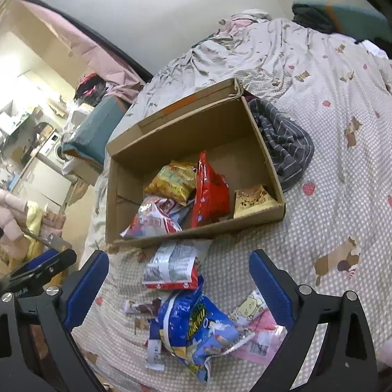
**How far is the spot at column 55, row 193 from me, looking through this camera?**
The depth is 212.4 cm.

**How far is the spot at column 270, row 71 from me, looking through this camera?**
The depth is 47.2 cm.

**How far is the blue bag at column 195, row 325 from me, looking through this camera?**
The depth is 19.9 cm.

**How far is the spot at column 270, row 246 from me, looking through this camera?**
The depth is 24.0 cm.

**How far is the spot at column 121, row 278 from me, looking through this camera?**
The depth is 31.9 cm.

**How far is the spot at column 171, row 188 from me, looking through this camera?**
The depth is 31.2 cm.

